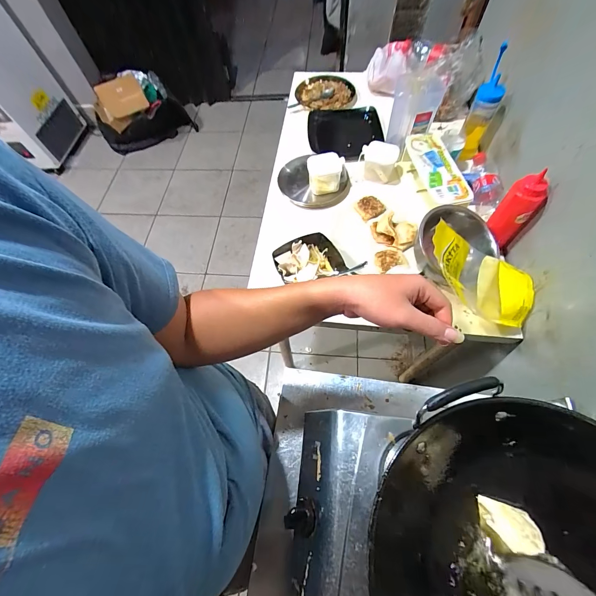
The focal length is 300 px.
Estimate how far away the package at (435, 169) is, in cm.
74.2
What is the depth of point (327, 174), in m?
0.761
